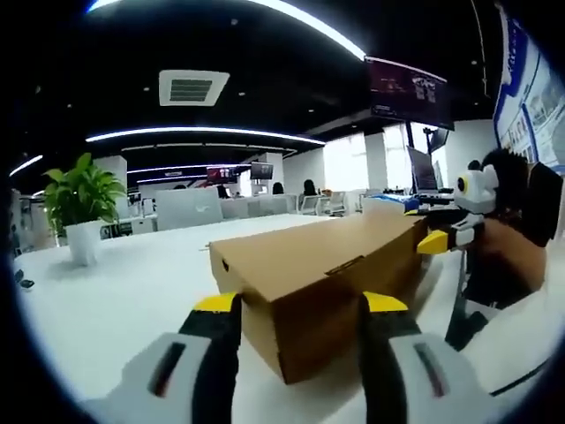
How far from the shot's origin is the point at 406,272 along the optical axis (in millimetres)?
215

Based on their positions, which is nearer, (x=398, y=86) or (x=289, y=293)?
(x=289, y=293)

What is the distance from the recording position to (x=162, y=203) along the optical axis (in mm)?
960

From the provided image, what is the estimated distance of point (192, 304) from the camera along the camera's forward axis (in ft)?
0.708

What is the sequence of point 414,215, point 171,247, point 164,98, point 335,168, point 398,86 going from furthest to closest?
point 335,168 > point 164,98 > point 398,86 > point 171,247 > point 414,215

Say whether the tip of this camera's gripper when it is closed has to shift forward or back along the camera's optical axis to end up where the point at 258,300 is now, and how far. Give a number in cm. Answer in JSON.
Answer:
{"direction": "back", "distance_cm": 2.8}

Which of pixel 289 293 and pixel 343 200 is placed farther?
pixel 343 200

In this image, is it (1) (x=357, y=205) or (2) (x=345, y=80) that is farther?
(1) (x=357, y=205)

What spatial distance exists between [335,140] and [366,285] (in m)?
5.896

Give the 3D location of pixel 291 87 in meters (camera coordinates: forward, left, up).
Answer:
(2.622, 0.077, 2.163)

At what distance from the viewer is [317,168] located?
5.721 meters

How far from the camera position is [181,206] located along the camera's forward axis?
1038 mm

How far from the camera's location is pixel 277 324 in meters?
0.088

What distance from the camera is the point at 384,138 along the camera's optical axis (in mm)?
4357

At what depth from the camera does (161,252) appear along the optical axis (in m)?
0.468

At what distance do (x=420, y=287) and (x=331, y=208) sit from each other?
14.160 feet

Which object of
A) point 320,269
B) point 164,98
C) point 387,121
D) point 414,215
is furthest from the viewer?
point 387,121

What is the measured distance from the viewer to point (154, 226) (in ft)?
7.921

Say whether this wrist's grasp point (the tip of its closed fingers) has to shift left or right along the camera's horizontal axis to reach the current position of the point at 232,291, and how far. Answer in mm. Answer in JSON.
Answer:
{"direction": "left", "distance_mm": 50}

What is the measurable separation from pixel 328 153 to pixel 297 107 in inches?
95.56

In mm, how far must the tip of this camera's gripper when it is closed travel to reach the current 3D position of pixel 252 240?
87

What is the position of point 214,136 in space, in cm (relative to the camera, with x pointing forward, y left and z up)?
(435.9, 219.7, 210.2)

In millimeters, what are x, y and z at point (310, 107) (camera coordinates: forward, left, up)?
(3480, -298, 2276)

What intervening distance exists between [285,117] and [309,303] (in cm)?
446.3

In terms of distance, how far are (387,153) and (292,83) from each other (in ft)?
10.376

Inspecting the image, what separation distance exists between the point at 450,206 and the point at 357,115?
4524 millimetres

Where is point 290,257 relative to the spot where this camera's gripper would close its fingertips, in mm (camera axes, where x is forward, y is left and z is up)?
(20, 2, 16)
